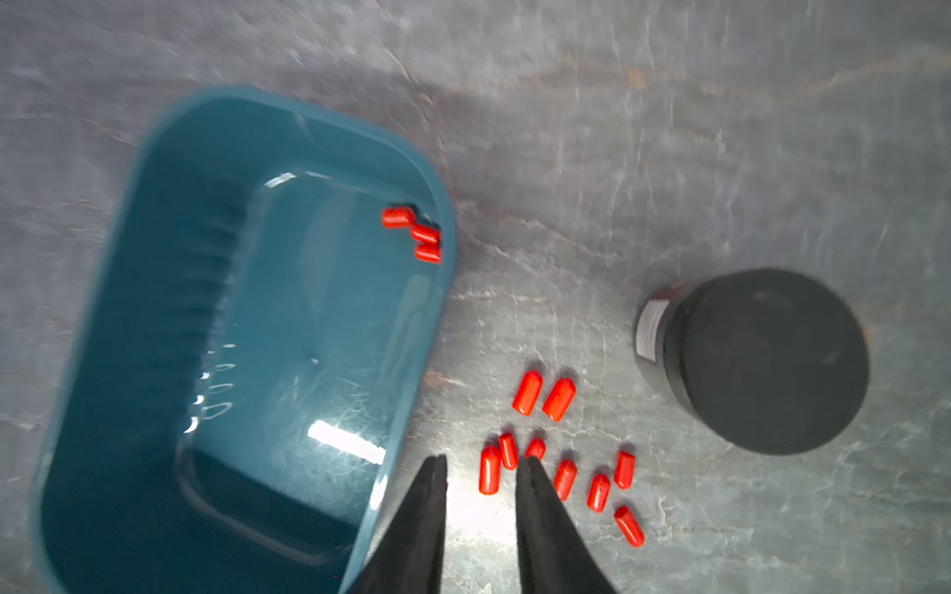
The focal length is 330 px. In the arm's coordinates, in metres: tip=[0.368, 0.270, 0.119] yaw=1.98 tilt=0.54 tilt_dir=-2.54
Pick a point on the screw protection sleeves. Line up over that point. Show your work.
Screw protection sleeves: pixel (527, 391)
Spot straight below the gripper: (499, 391)
Gap right in the image ≈ 0.016 m
Gap up in the image ≈ 0.003 m
Image right, in the arm's axes = (cos(yaw), sin(yaw)) = (cos(1.98), sin(1.98)) = (-0.398, 0.917)
Image up, in the arm's axes = (-sin(yaw), cos(yaw)) = (-0.917, -0.398)
Move = gap right * image right + gap up * image up = 0.016 * (-0.398, 0.917) + 0.003 * (-0.917, -0.398) = (-0.009, 0.013) m
New position = tip + move = (0.368, 0.270) + (-0.009, 0.013) = (0.359, 0.283) m
Distance to move = sqrt((-0.009)^2 + 0.013^2) = 0.016 m
Lined up already (within 0.02 m)? 0.016 < 0.02, so yes
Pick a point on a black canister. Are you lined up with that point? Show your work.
Black canister: pixel (771, 360)
Spot straight below the gripper: (499, 391)
Gap right in the image ≈ 0.110 m
Gap up in the image ≈ 0.027 m
Image right, in the arm's axes = (cos(yaw), sin(yaw)) = (cos(1.98), sin(1.98)) = (-0.398, 0.917)
Image up, in the arm's axes = (-sin(yaw), cos(yaw)) = (-0.917, -0.398)
Move = gap right * image right + gap up * image up = 0.110 * (-0.398, 0.917) + 0.027 * (-0.917, -0.398) = (-0.069, 0.090) m
New position = tip + move = (0.368, 0.270) + (-0.069, 0.090) = (0.299, 0.360) m
Distance to move = sqrt((-0.069)^2 + 0.090^2) = 0.113 m
Lined up (within 0.02 m)? 0.113 >= 0.02, so no
